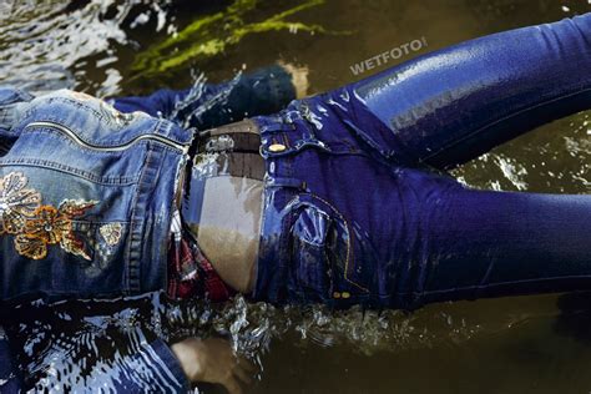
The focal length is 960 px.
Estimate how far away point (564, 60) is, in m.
1.450
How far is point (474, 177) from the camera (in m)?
1.871
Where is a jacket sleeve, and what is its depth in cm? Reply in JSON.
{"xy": [217, 100], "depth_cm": 184.1}
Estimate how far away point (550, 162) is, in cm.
187.4
